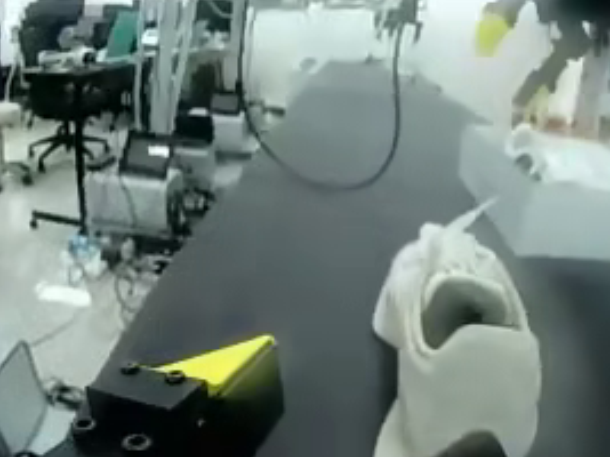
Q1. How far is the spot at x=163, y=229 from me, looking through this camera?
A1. Roughly 6.9ft.

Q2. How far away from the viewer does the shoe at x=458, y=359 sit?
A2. Roughly 0.7ft.

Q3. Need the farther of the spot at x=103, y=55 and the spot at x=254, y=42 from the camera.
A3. The spot at x=254, y=42.

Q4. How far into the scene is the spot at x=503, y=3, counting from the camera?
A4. Roughly 1.2ft.

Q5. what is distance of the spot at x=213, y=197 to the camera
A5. Roughly 8.4ft.

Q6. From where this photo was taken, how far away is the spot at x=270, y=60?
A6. Roughly 14.7ft.

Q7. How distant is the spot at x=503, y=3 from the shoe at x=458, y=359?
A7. Roughly 1.1ft.

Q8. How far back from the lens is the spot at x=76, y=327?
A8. Roughly 5.2ft.

